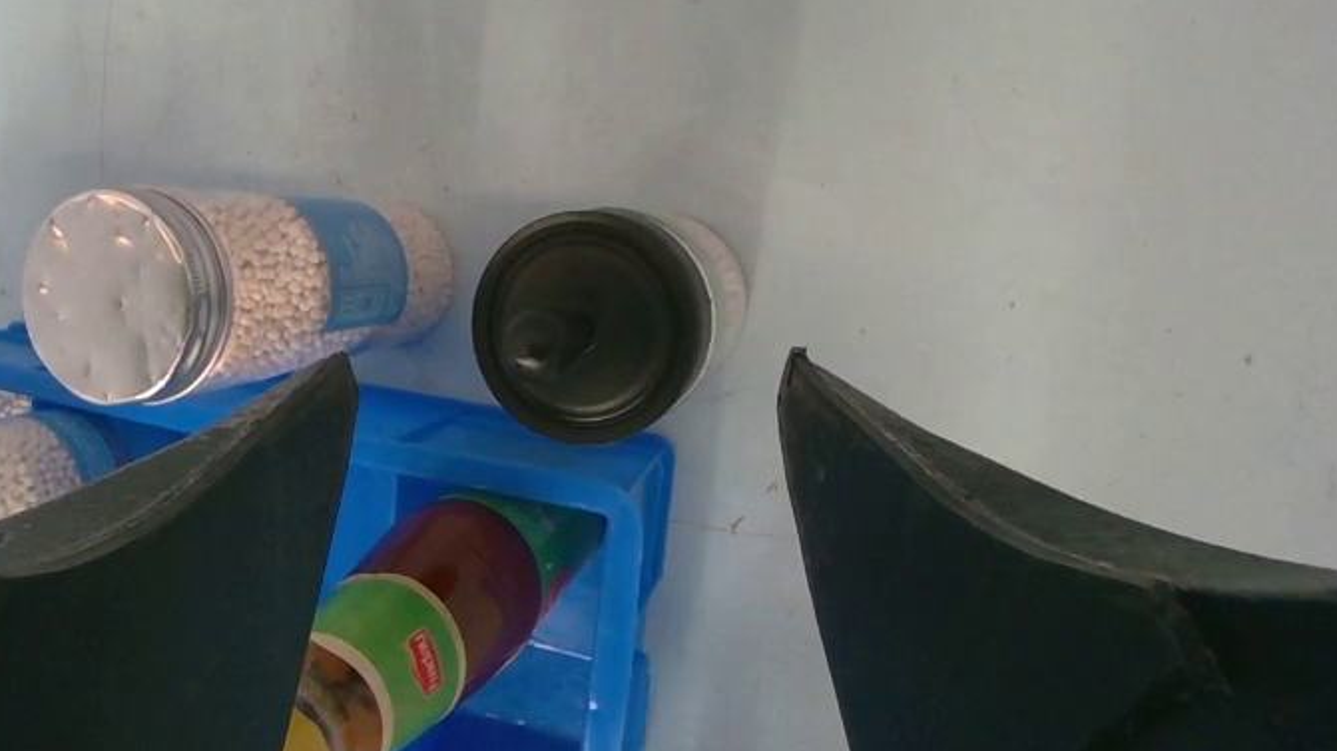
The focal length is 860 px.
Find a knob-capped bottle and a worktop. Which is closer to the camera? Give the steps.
Knob-capped bottle: at (600, 323), depth ~ 21.9 cm
Worktop: at (1019, 100), depth ~ 28.7 cm
Compare the depths: 21.9 < 28.7
Closer to the camera: knob-capped bottle
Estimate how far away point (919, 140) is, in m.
0.297
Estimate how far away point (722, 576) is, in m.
0.326
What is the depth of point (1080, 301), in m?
0.285
